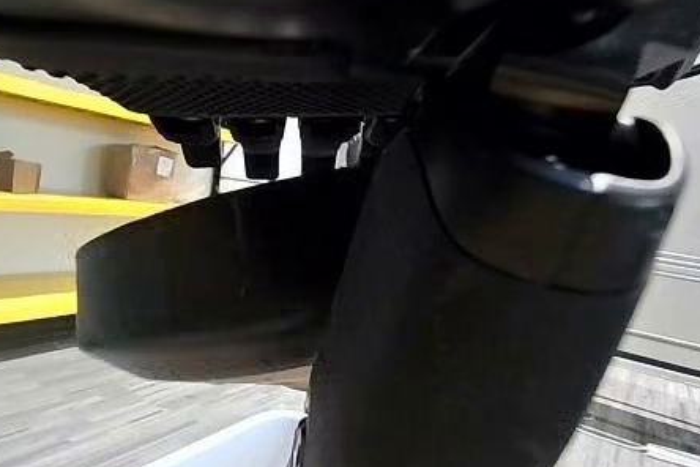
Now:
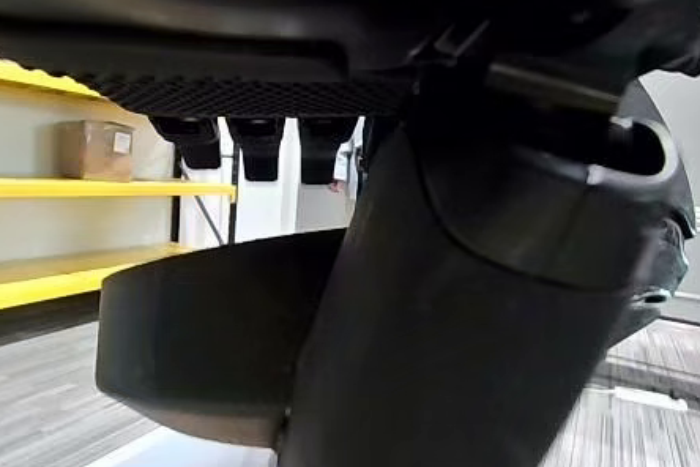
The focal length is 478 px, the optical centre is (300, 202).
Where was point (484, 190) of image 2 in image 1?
on the gripper
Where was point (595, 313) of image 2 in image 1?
on the gripper
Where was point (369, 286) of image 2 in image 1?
on the gripper
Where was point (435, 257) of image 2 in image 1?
on the gripper
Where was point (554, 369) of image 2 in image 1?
on the gripper
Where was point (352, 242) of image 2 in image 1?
on the gripper
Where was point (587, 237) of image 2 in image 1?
on the gripper
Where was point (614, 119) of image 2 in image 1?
on the gripper
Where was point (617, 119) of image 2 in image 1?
on the gripper
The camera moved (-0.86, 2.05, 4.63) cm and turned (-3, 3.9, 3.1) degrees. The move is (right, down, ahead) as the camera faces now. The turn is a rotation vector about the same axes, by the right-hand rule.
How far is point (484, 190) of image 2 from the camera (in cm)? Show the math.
Match in image 1: it moves with the camera, so can't triangulate
Depth ≈ 6.3 cm
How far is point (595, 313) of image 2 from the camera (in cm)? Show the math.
Match in image 1: it moves with the camera, so can't triangulate
Depth ≈ 6.3 cm
